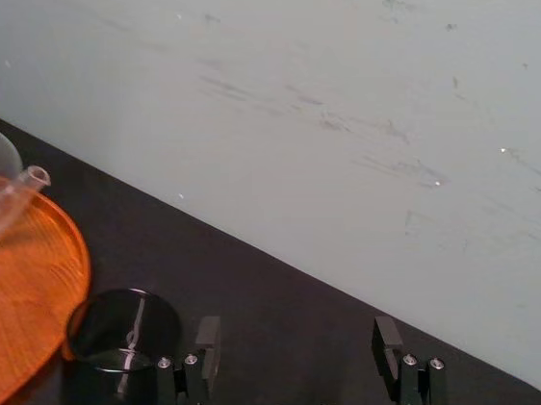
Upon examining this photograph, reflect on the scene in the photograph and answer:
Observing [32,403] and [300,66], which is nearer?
[32,403]

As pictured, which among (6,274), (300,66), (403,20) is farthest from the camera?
(300,66)

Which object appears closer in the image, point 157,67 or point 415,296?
point 415,296

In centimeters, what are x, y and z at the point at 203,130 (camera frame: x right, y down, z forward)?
(-7.7, -8.3, 44.2)

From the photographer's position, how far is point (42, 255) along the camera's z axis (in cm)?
32.9

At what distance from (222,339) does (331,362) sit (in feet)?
0.320

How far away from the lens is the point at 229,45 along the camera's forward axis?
1.326 ft

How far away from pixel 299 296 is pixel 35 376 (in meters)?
0.238

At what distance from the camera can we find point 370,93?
1.211 ft

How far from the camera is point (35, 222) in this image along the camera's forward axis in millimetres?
362

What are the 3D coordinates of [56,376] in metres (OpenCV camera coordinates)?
(-0.137, 0.112, 0.242)

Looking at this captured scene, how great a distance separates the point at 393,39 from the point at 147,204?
323 mm

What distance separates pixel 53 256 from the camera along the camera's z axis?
33.2cm

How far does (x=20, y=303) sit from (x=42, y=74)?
0.342 m

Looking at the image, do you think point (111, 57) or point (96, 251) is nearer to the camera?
point (96, 251)

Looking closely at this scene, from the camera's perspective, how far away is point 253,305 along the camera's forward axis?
361 millimetres

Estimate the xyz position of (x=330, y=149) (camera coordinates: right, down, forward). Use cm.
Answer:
(6.3, -5.5, 39.7)

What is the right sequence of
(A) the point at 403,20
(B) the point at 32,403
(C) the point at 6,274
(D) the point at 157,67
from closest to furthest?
(B) the point at 32,403 → (C) the point at 6,274 → (A) the point at 403,20 → (D) the point at 157,67

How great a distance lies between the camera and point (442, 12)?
33.0cm

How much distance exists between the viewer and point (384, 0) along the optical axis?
13.51 inches

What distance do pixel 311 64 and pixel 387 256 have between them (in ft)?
0.710

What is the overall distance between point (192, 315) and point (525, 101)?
0.347m

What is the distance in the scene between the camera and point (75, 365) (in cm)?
20.3
